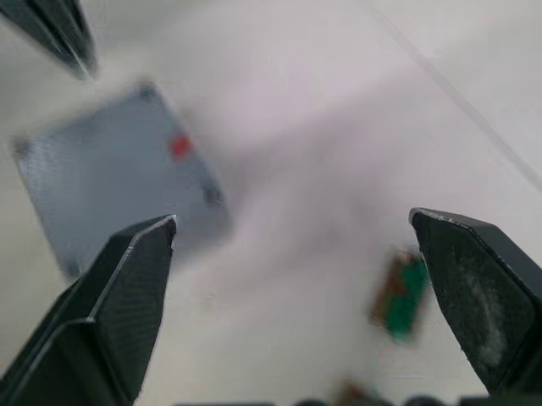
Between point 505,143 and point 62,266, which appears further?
point 505,143

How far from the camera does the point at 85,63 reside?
12.5 cm

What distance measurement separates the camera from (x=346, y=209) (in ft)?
0.641

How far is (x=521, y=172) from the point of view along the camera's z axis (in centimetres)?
20.8

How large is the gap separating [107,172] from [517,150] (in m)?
0.247

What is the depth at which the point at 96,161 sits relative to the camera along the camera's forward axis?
0.485ft

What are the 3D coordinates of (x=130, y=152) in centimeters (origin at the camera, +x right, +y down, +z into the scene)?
(-6.3, -2.0, 15.0)

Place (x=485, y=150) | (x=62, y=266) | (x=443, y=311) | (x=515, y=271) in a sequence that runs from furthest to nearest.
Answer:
(x=485, y=150), (x=62, y=266), (x=443, y=311), (x=515, y=271)

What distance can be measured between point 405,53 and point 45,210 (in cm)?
25.5

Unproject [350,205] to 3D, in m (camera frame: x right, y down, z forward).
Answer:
(0.048, 0.005, 0.196)

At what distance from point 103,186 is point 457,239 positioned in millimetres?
136

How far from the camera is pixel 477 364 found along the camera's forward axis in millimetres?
72

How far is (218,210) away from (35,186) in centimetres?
8.1

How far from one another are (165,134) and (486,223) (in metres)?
0.130

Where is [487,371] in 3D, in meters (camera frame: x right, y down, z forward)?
(0.046, 0.037, 0.068)

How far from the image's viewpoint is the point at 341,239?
0.188m

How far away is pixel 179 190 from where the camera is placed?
14.6 centimetres

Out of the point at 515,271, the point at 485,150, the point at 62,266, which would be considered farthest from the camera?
the point at 485,150

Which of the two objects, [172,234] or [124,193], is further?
[124,193]

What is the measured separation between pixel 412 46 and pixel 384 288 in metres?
0.189

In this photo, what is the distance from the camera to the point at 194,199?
145mm

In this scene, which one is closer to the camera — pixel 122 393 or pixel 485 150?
pixel 122 393

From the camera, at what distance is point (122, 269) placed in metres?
0.065
